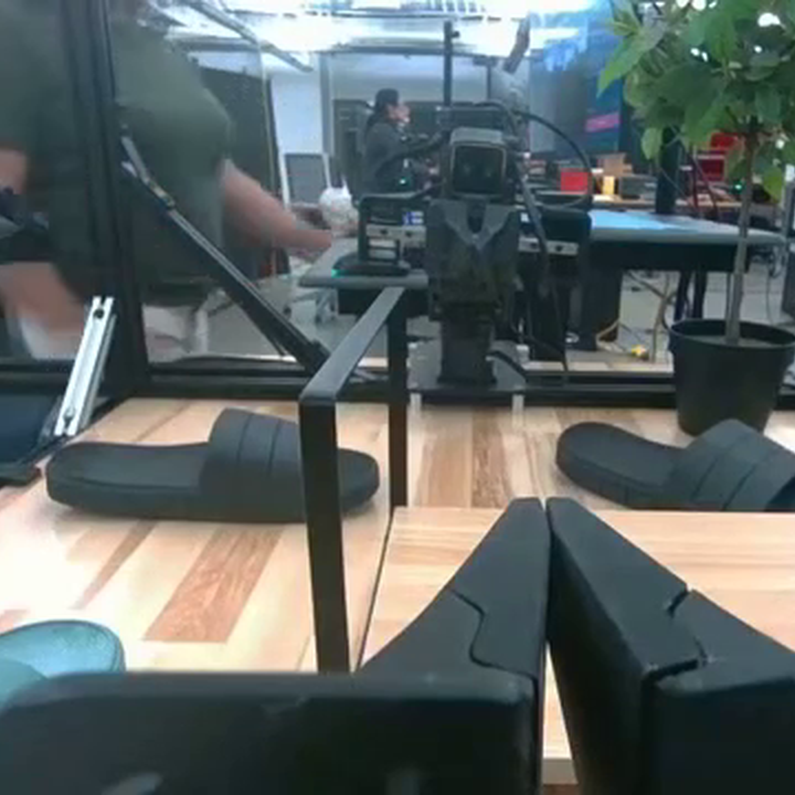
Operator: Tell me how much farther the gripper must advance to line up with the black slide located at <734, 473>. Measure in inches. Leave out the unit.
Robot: 13.6
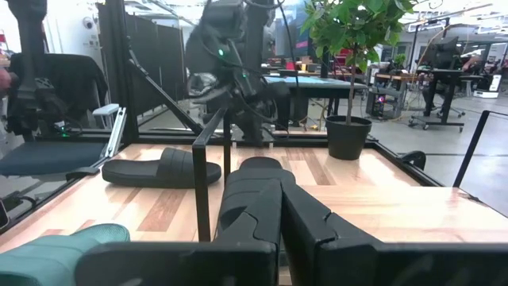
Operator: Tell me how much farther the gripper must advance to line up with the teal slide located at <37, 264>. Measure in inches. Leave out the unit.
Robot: 3.3
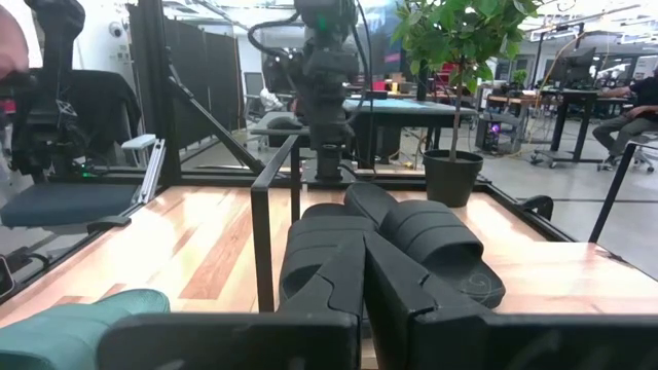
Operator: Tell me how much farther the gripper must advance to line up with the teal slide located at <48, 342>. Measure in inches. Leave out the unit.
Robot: 3.3
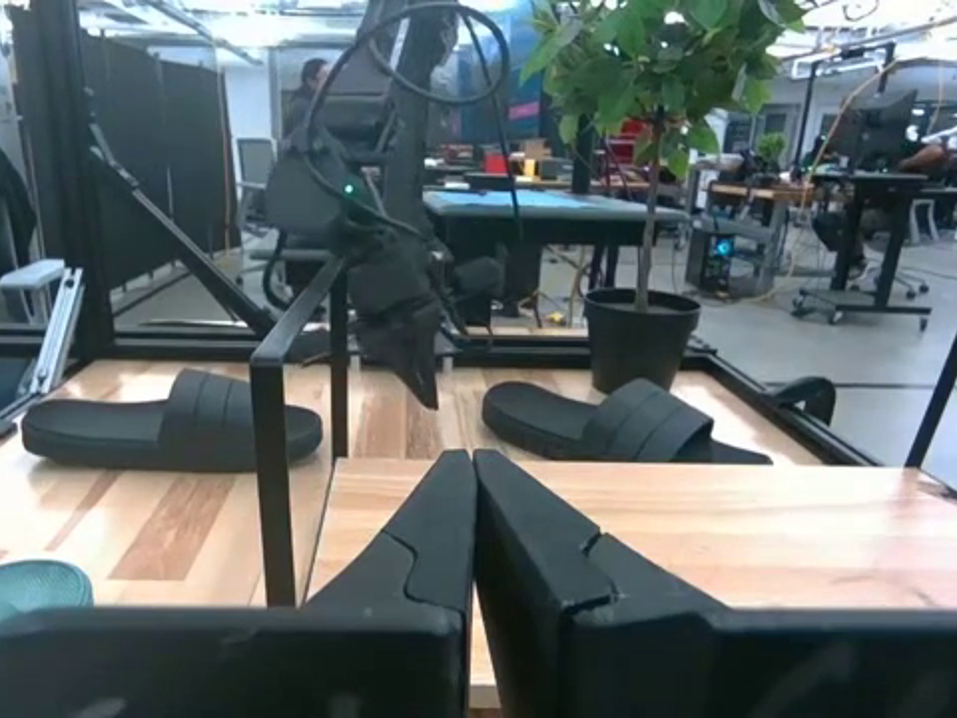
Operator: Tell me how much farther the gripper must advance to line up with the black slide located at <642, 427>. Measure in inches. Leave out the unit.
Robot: 13.6
